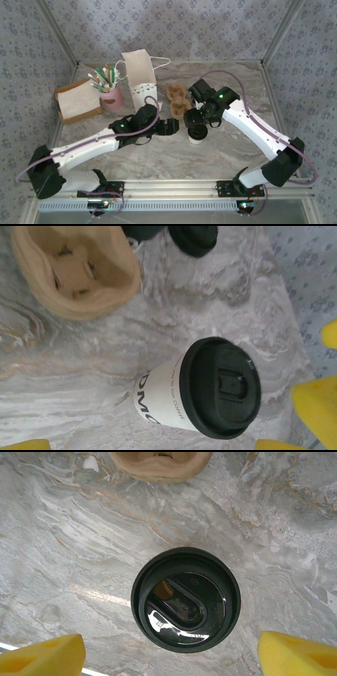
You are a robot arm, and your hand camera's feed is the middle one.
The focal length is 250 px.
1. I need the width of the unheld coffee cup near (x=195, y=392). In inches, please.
approx. 4.4 inches
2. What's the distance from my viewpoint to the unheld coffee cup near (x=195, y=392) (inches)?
approx. 7.5 inches
